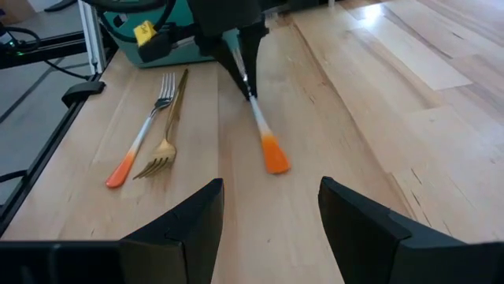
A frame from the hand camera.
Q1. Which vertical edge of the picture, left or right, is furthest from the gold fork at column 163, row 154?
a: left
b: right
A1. b: right

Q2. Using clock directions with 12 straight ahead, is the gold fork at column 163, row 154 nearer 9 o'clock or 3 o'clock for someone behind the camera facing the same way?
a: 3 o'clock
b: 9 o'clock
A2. b: 9 o'clock

